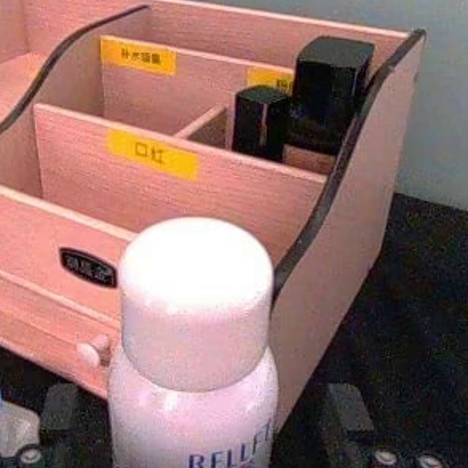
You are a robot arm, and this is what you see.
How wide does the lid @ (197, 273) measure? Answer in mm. approx. 32 mm
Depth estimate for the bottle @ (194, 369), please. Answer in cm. approx. 13.8 cm
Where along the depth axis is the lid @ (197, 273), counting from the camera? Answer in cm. approx. 13.6 cm
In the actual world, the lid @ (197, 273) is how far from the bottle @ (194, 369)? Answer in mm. approx. 21 mm
